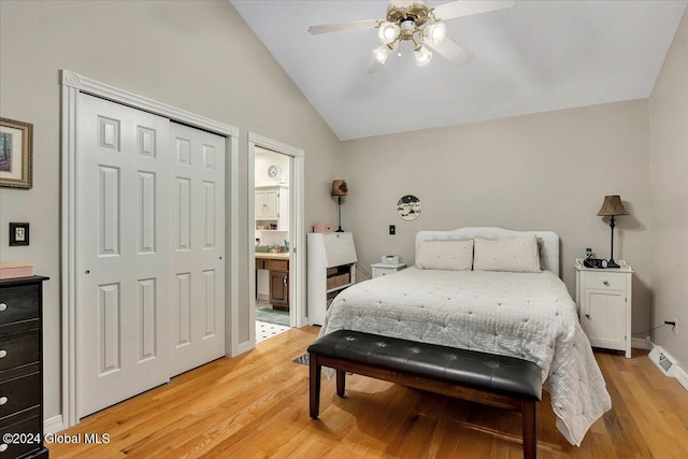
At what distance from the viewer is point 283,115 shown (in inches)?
149

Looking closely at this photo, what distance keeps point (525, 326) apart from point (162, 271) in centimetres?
248

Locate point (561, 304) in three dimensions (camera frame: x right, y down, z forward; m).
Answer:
(1.33, 0.46, 2.15)

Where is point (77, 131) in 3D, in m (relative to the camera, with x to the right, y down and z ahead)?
(-1.60, -0.59, 2.11)

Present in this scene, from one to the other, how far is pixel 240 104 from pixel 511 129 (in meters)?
2.91

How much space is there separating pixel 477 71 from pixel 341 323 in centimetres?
277

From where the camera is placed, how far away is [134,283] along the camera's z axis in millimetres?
2461

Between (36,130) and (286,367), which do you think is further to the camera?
(286,367)

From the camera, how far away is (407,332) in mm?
2256

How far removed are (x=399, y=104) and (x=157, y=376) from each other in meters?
3.59

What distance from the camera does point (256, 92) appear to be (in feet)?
11.3

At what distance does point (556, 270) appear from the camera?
3.66 meters

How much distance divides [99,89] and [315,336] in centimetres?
285

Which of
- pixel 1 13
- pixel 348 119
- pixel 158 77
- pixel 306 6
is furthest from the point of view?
pixel 348 119

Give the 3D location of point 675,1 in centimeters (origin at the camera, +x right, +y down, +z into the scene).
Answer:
(244, -167, 258)

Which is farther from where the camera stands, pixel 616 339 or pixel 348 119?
pixel 348 119

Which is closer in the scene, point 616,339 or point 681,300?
point 681,300

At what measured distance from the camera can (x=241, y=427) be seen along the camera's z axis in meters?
2.09

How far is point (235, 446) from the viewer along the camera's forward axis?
1.91 m

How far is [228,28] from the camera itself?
3129mm

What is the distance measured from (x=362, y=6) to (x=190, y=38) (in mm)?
1432

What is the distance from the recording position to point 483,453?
6.00ft

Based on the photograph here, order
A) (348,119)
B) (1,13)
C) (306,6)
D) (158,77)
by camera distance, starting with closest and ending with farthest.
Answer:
1. (1,13)
2. (158,77)
3. (306,6)
4. (348,119)
